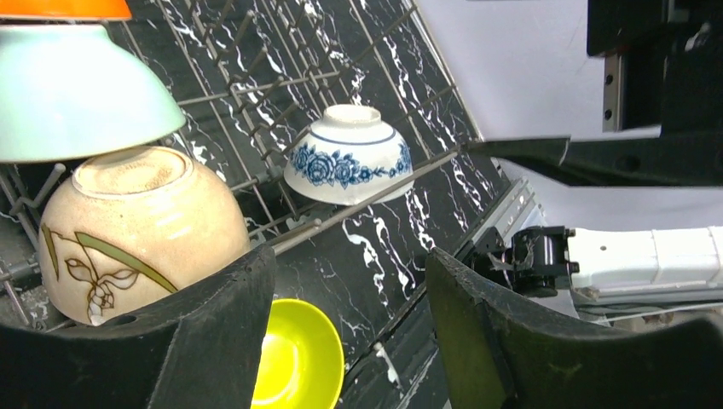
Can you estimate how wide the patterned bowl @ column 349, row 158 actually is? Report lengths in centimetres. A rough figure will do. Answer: 9
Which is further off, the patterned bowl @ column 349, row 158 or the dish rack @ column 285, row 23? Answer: dish rack
